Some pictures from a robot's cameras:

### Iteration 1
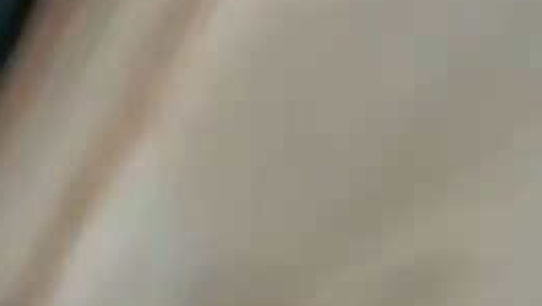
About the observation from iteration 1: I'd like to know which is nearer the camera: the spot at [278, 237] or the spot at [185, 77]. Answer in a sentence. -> The spot at [278, 237] sits closer.

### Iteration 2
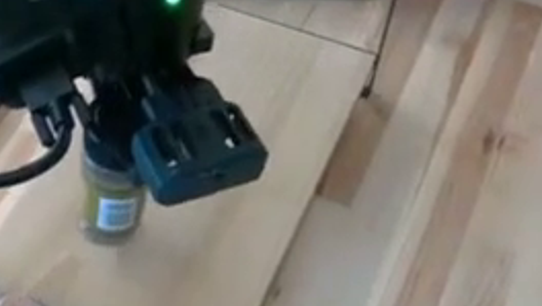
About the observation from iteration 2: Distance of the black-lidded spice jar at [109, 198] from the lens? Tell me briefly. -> Approximately 39.2 centimetres.

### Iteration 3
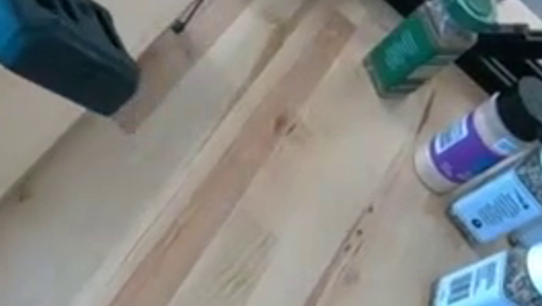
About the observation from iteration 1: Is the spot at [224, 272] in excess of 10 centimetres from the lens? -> yes
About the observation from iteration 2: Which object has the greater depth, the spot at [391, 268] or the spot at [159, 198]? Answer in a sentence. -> The spot at [391, 268], it's more distant.
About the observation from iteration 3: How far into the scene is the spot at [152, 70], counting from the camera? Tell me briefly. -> Roughly 49.4 centimetres.
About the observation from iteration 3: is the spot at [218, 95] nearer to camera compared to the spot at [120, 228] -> no
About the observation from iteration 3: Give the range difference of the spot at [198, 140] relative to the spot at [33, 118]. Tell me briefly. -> 11.3 centimetres, approximately.
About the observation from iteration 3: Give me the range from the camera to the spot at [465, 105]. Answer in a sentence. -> That's 67.8 centimetres.
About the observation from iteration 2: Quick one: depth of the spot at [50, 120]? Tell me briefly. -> Looks like 29.7 centimetres.
